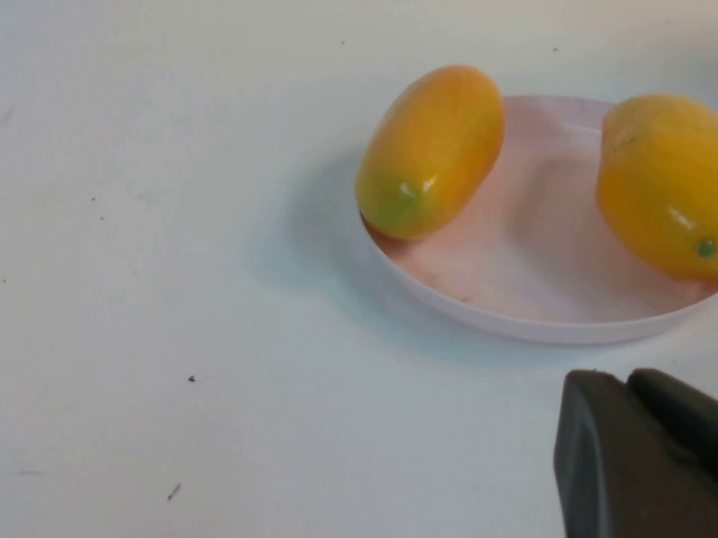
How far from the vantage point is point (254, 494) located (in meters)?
0.24

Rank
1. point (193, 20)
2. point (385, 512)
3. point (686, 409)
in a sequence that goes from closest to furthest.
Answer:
point (686, 409) < point (385, 512) < point (193, 20)

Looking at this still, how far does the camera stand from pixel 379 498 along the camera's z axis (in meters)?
0.23

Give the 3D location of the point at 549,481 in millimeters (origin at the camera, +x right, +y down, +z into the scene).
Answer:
(66, 69, 230)

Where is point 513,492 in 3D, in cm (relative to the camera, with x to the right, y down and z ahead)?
(5.3, 7.2, 22.8)

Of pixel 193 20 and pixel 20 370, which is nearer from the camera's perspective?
pixel 20 370

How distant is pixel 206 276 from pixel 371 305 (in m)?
0.08

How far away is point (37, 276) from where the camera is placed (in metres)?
0.34

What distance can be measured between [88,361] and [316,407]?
10.6 centimetres

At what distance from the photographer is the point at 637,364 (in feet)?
0.86

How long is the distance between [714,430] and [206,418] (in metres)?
0.21

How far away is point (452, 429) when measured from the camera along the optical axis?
24.9cm

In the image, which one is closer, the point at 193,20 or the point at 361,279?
the point at 361,279

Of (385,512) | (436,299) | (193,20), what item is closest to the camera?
(385,512)

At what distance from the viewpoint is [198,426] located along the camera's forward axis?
0.862 feet

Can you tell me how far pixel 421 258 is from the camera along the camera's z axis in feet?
1.03

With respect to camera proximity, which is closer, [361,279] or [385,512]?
[385,512]

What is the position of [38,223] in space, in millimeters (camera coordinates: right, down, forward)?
(-173, -30, 374)

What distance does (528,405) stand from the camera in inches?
9.97

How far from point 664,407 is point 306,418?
18.0cm

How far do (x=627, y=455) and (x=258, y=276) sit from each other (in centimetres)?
25.5

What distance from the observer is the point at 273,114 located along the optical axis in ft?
1.43

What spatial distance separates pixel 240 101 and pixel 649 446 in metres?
0.41
